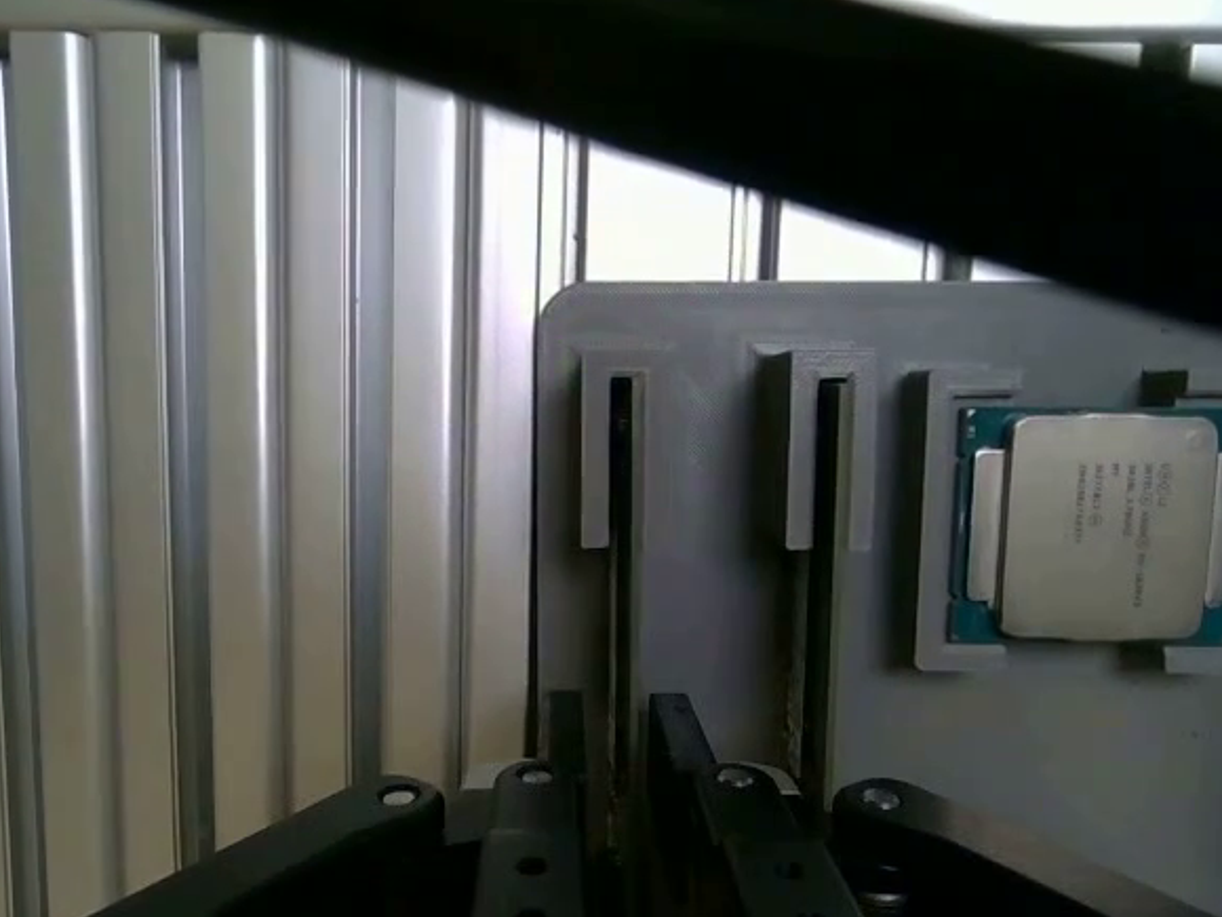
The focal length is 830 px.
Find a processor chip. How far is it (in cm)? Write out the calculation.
Pixel: (1109, 492)
Edge pixels: (1100, 639), (1113, 414)
Size in pixels = √((1113 − 1100)² + (639 − 414)²) = 225 px
Actual size ≈ 4.2 cm
Distance from the camera = focal length × actual size ÷ size in pixels = 830 × 4.2 ÷ 225 = 15.5 cm
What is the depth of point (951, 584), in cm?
15.8
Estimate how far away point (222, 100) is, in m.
0.174
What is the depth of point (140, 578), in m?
0.183
